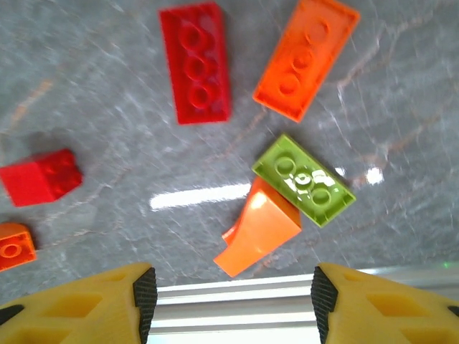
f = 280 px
> Of the two sideways gaps around the orange lego at (319, 29), is the gap to the left border the larger one?
yes
> If a sheet were pulled sideways across the picture so it covered the red lego at (193, 32) before the orange lego at (319, 29), which side would it come from, right or left?
left
> Which direction, right or left, is a sideways-moving arm going if it passes over the red lego at (193, 32) before the orange brick at (16, 245)?
left
> Starting at the orange brick at (16, 245) in the picture, which horizontal direction leads away from the lime oblong brick at (285, 166), right or left?
left
